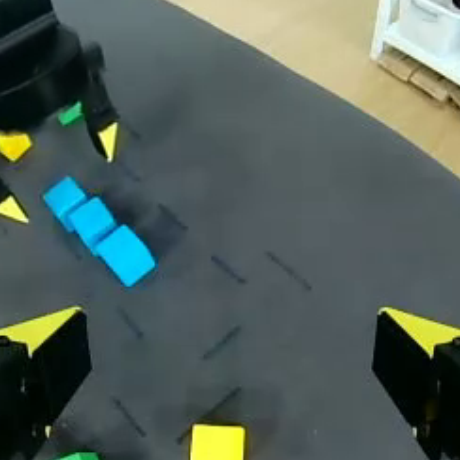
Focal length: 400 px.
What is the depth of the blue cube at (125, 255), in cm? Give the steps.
True size ≈ 3.8 cm
Edge pixels: (109, 236), (143, 275)
Size in pixels = sqrt((143 - 109)^2 + (275 - 236)^2) = 52 px
Depth = focal length * true size / size in pixels = 400 * 3.8 / 52 = 29.2 cm
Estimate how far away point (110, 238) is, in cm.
28.7
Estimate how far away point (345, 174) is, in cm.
35.1
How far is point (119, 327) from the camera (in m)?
0.27
